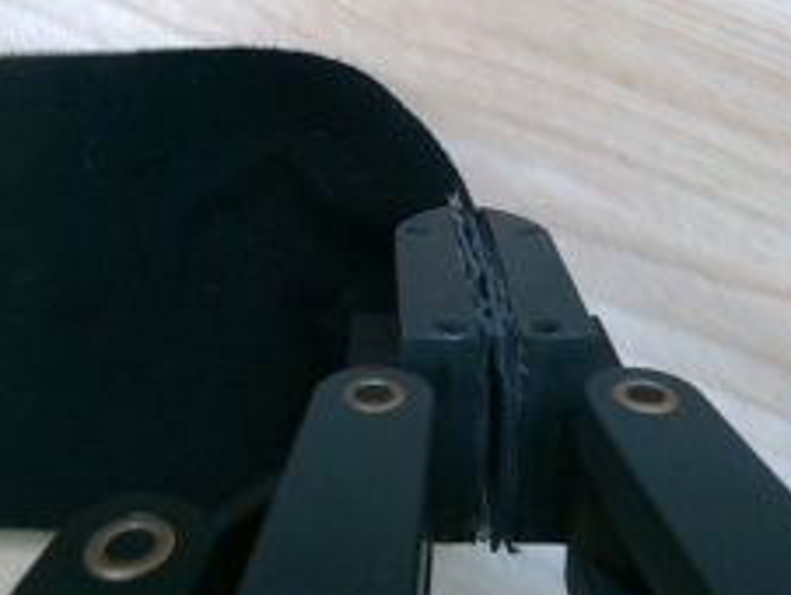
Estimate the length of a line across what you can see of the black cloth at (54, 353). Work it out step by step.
True size ≈ 8.5 cm
Opposite edges: (51, 523), (60, 58)
Size in the image = √((60 − 51)² + (523 − 58)²) = 465 px
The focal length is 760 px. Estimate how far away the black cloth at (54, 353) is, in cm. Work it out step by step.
Depth = focal length × true size ÷ size in the image = 760 × 8.5 ÷ 465 = 13.9 cm
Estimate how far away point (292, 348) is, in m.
0.113
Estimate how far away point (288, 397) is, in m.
0.109
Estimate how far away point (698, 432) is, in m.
0.066
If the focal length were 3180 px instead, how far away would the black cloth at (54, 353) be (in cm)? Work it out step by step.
Depth = focal length × true size ÷ size in the image = 3180 × 8.5 ÷ 465 = 58.1 cm
